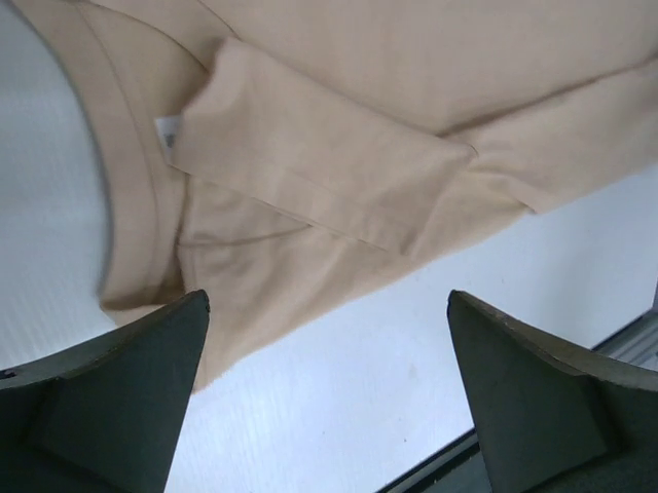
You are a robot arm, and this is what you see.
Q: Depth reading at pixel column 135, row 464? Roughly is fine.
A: 10cm.
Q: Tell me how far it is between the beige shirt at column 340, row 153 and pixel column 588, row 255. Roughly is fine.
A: 38cm.
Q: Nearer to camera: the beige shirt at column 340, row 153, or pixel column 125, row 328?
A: Pixel column 125, row 328.
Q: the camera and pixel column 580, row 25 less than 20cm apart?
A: No.
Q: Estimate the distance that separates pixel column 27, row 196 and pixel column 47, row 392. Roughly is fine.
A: 16cm.
